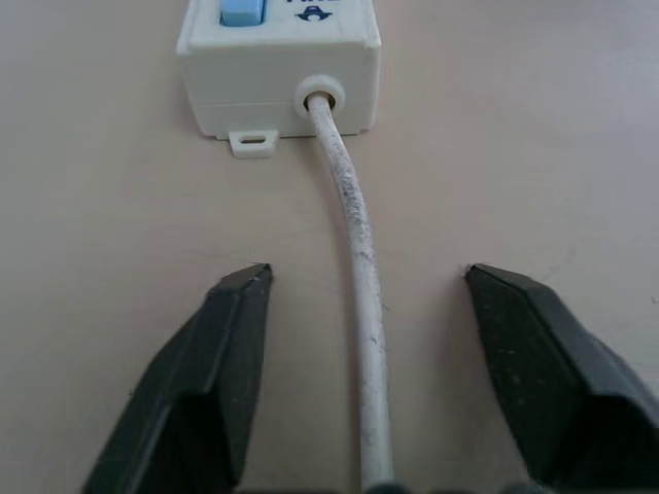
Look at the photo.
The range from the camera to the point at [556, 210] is 11 centimetres.
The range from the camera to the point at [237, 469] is 7 centimetres.
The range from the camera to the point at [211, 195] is 11 centimetres.
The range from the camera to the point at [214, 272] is 10 centimetres.
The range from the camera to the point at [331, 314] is 10 centimetres.
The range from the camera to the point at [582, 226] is 11 centimetres.
